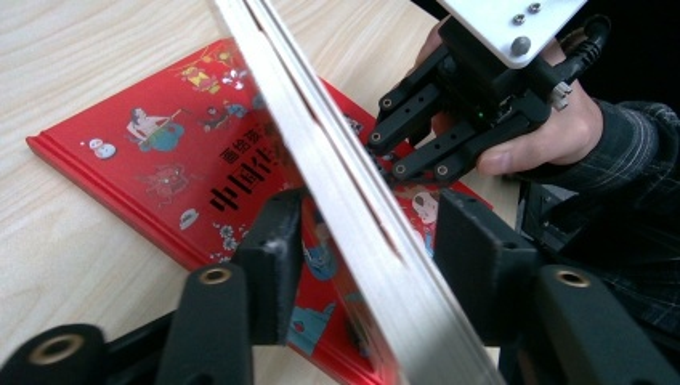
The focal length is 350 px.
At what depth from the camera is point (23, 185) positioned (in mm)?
168

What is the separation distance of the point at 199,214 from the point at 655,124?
32.1 centimetres

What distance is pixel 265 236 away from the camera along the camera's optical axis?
74mm

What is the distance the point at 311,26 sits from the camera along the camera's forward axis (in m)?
0.33

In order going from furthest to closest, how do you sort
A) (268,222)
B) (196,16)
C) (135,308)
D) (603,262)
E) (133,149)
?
1. (603,262)
2. (196,16)
3. (133,149)
4. (135,308)
5. (268,222)

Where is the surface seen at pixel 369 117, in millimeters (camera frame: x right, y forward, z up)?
(25, 275, 58)

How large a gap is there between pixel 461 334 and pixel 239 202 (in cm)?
15.2

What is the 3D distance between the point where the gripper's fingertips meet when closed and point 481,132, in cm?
11.0

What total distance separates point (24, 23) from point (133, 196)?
0.14 meters

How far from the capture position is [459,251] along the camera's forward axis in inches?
3.54

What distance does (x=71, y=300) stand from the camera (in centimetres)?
15.3

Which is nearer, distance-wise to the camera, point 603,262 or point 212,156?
point 212,156

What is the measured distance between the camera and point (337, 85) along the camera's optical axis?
0.976 feet

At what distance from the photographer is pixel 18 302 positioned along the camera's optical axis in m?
0.15

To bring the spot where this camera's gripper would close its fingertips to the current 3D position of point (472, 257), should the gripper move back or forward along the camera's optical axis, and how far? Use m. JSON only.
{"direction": "back", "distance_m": 0.030}

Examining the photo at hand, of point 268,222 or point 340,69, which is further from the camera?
point 340,69

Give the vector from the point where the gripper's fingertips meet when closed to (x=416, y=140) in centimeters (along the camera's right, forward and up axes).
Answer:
(4.4, 13.1, 4.3)

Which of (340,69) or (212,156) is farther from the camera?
(340,69)

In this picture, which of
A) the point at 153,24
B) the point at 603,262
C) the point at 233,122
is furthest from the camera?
the point at 603,262

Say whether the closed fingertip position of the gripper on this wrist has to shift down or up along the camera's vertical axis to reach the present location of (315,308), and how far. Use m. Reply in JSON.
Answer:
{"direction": "down", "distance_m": 0.054}

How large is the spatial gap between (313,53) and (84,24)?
0.549 feet

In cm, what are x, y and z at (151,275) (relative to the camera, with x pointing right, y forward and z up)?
(-9.2, 17.0, -4.1)

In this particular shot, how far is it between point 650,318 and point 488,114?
0.29 metres

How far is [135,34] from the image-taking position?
0.795ft

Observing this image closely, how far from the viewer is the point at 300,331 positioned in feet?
0.56

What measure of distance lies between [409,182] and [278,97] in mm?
106

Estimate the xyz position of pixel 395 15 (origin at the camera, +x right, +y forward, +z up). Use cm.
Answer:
(6.6, 40.0, 20.4)
